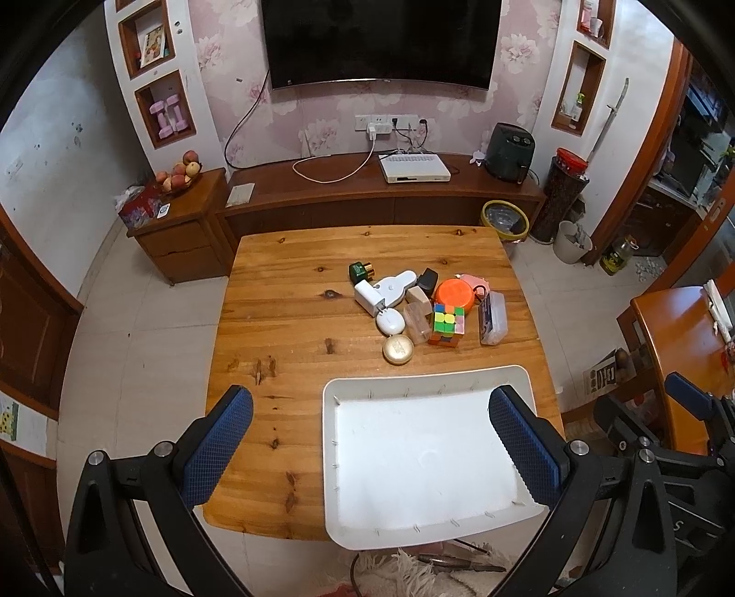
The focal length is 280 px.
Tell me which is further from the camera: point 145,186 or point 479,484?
point 145,186

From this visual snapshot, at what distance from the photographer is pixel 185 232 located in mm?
1054

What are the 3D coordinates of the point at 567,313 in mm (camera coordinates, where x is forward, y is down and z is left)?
(1254, 30, -1076)

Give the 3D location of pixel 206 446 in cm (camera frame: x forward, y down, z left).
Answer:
(7.4, 4.6, 5.3)

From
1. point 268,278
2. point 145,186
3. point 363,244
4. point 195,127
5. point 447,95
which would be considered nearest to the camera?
point 268,278

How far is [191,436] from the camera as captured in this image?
0.07 m

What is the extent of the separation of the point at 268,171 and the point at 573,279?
184.9 cm

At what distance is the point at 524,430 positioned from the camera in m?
0.08

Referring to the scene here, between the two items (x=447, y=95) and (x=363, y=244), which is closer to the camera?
(x=363, y=244)

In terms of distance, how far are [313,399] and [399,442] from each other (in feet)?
0.50

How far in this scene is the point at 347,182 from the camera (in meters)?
1.21

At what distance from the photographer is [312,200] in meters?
1.17

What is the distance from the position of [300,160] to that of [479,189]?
94.4 centimetres

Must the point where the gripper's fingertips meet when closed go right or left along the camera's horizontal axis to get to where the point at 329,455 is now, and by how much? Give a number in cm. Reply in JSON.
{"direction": "left", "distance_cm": 5.2}

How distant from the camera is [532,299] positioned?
4.254ft

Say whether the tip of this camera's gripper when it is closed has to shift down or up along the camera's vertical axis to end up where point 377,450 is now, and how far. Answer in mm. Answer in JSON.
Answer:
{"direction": "down", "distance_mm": 182}

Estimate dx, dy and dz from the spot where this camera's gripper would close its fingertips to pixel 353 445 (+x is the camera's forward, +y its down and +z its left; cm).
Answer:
(26.4, 17.5, 2.3)

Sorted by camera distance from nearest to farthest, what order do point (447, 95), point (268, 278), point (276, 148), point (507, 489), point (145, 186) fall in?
point (507, 489)
point (268, 278)
point (145, 186)
point (447, 95)
point (276, 148)

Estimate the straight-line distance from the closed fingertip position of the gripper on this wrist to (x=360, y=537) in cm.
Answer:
32.7

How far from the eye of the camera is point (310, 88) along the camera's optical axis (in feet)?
3.33

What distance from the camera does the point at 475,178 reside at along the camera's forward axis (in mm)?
1261

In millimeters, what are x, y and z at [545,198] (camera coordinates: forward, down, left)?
(1231, -595, -957)

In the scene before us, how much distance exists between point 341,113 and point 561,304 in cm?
152.3

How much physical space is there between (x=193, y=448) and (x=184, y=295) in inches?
61.39

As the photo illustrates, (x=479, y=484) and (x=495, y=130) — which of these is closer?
(x=479, y=484)

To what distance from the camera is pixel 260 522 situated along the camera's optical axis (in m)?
0.32

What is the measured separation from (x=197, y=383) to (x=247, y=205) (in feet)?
2.73
